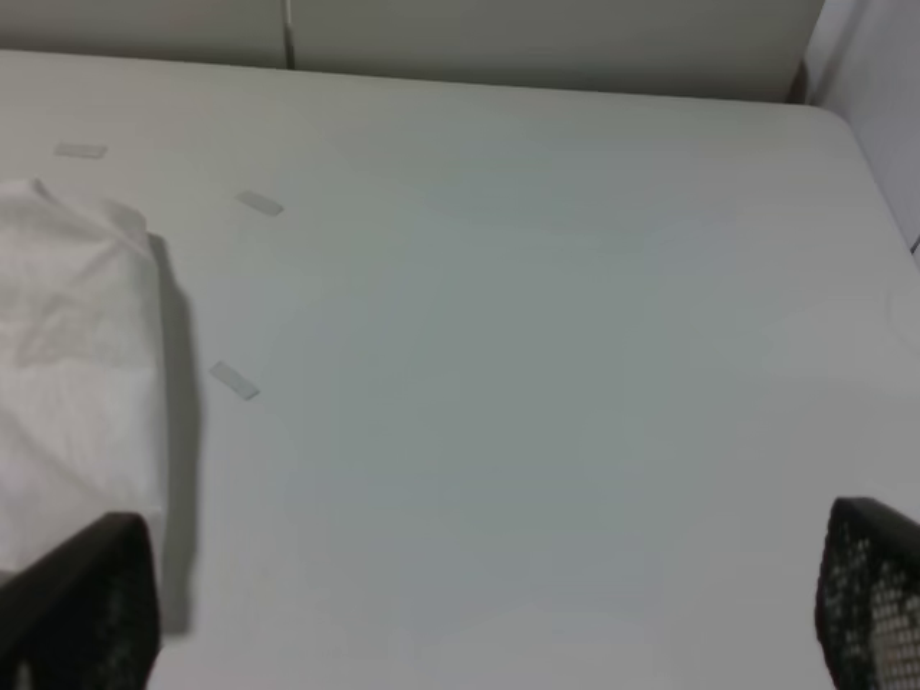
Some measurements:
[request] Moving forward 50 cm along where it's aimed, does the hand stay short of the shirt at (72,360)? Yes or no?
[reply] No.
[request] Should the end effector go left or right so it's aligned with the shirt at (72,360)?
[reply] Hmm, left.
